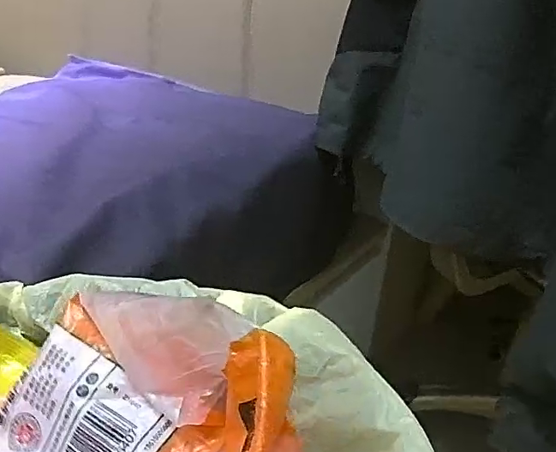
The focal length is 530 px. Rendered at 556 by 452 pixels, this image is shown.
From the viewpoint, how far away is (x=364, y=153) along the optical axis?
1.788 ft

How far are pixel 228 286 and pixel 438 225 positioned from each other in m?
0.18

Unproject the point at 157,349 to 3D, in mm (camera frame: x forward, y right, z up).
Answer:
(155, -37, -37)

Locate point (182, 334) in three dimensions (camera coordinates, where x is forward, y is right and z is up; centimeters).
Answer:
(15.6, -2.9, -3.2)

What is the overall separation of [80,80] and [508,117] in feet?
2.26

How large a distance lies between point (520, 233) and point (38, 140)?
492mm

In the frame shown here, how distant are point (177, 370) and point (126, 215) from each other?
25.6 cm

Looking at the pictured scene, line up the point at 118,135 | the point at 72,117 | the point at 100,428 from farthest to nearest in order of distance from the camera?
the point at 72,117, the point at 118,135, the point at 100,428

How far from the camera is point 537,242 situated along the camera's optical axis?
0.42 m

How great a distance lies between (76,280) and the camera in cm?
20.8

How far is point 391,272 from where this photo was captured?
34.94 inches

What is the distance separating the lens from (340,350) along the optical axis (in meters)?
0.17

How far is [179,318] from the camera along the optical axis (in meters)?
0.16

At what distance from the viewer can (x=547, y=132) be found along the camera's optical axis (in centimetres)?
37.9

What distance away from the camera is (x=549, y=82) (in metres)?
0.37

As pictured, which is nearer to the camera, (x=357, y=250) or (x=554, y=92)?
(x=554, y=92)

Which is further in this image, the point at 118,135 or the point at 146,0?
the point at 146,0

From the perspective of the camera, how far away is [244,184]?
18.46 inches

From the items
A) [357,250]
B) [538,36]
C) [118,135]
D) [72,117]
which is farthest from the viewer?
[357,250]

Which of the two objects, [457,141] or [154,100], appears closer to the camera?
[457,141]

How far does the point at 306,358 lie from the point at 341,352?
12 millimetres

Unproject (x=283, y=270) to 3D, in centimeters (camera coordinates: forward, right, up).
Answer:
(55.3, 0.5, -4.6)

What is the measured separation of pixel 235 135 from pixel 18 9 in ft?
2.56
